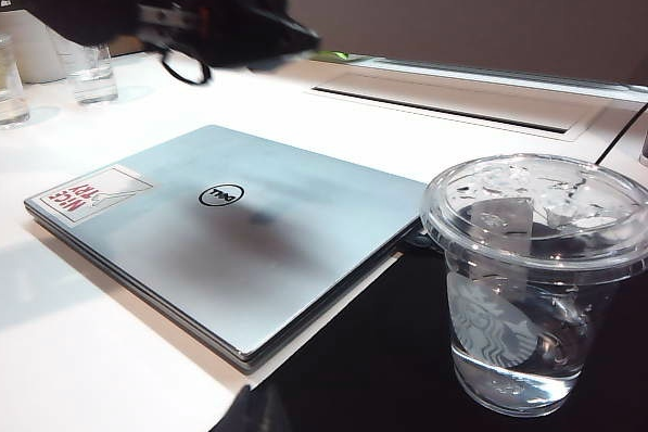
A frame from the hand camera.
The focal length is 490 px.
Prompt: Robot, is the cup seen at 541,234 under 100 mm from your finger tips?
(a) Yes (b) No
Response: b

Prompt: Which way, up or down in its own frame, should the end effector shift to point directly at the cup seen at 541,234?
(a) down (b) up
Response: a

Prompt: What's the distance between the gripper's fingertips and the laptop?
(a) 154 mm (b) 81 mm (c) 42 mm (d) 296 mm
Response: d

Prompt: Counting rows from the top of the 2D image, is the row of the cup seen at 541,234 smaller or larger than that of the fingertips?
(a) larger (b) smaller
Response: b

